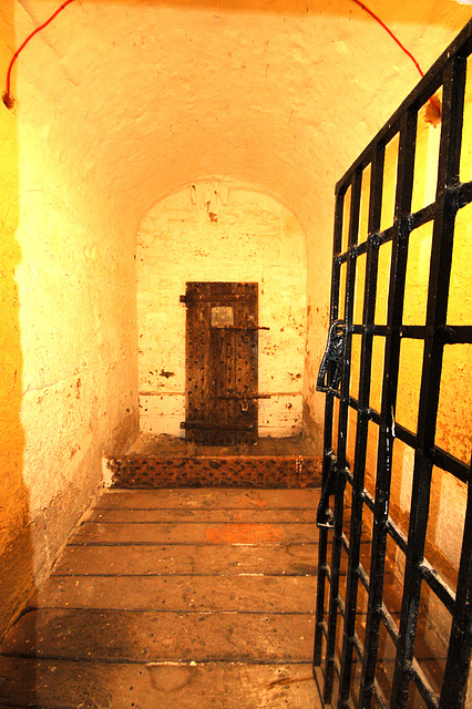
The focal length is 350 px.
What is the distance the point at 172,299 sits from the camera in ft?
14.2

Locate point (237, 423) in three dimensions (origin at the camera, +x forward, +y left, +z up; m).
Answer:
(4.40, -0.02, -0.87)

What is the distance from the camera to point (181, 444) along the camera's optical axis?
4.39m

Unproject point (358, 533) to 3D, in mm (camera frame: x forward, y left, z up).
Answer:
(1127, -392, -573)

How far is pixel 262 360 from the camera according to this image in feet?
14.5

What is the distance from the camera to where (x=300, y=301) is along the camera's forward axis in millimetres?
4355

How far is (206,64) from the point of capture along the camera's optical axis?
2.23 metres

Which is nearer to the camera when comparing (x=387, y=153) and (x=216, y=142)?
(x=387, y=153)

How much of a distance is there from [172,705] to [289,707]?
0.46m

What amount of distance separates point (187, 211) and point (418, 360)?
338cm

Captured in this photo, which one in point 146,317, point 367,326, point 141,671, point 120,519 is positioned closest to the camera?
point 367,326

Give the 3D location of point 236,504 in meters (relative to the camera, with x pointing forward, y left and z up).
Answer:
(2.72, 0.00, -1.16)

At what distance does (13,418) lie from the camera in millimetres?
1744

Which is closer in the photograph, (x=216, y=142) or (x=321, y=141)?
(x=321, y=141)

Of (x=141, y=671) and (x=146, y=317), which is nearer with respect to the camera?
(x=141, y=671)

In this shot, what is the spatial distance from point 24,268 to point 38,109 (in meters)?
0.83

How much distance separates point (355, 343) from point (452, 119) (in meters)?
1.80

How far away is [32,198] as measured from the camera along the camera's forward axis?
1915 mm

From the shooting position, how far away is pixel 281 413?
4477 mm

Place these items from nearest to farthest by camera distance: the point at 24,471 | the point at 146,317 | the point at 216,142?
the point at 24,471
the point at 216,142
the point at 146,317

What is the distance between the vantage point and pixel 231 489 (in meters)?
2.95

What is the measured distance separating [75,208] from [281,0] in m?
1.72

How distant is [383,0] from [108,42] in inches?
53.9
